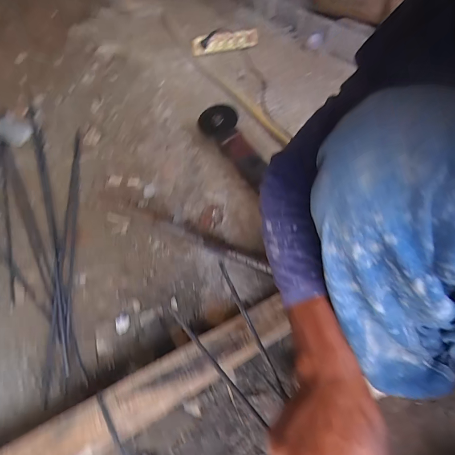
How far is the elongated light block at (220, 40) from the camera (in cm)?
122.7
